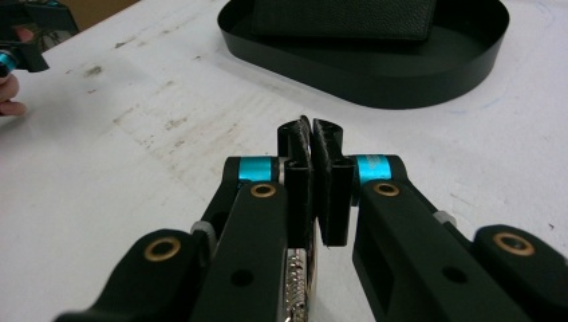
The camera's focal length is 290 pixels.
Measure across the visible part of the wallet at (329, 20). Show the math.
Actual size ≈ 18.3 cm
Edges: (253, 20), (432, 20)
Size in pixels = 432 - 253 = 179 px
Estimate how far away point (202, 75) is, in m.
0.32
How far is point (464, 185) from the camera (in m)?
0.17
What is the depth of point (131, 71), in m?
0.36
